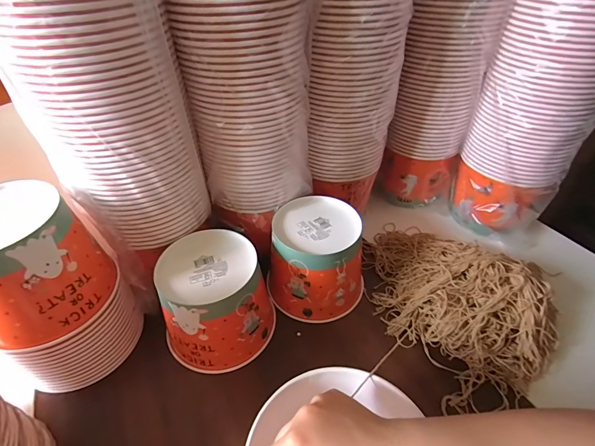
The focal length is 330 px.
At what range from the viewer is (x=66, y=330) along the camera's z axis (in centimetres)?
38.3

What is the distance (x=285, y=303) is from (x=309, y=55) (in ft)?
1.161

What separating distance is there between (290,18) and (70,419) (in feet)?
1.795

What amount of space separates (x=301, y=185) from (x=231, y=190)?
10.6 centimetres

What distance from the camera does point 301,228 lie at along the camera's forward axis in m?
0.495

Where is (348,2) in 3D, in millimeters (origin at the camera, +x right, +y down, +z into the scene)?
(59, -257, 389)

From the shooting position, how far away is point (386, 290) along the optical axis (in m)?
0.557

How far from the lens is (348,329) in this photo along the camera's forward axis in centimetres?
49.8

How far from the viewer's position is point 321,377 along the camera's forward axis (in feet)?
1.072

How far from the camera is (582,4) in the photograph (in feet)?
1.299

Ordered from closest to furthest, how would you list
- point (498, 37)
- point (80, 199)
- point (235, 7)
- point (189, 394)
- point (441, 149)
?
1. point (235, 7)
2. point (80, 199)
3. point (189, 394)
4. point (498, 37)
5. point (441, 149)

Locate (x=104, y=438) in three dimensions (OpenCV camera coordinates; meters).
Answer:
(-0.231, 0.259, 0.397)

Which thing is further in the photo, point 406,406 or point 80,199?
point 80,199

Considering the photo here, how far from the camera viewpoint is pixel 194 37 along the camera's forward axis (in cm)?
35.7

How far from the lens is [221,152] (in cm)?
43.6

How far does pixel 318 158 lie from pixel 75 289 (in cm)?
38.0

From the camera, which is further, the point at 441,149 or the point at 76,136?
the point at 441,149

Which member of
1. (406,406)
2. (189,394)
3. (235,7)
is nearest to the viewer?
(406,406)

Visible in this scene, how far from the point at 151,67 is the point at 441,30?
1.346 feet

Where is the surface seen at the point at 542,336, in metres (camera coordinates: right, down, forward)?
(0.324, 0.151, 0.445)

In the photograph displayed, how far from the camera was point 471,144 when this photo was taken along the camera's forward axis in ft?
1.926

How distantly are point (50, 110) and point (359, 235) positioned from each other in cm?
38.0
